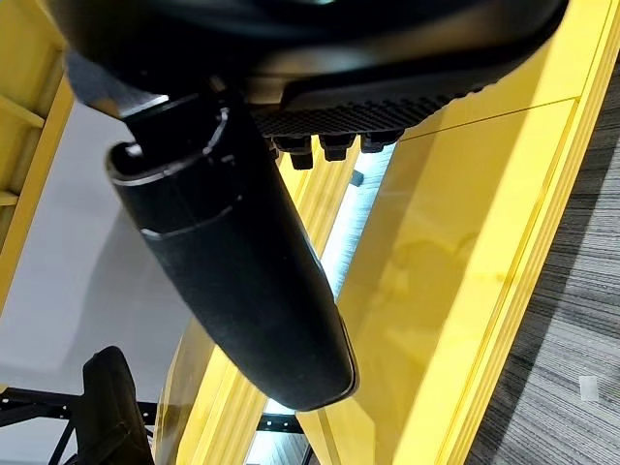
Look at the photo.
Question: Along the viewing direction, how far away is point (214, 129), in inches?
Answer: 1.9 in.

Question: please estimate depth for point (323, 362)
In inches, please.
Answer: 2.9 in.

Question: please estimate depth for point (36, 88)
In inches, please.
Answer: 17.9 in.

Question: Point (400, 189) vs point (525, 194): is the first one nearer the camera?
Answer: No.

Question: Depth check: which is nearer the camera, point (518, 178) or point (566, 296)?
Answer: Point (518, 178).

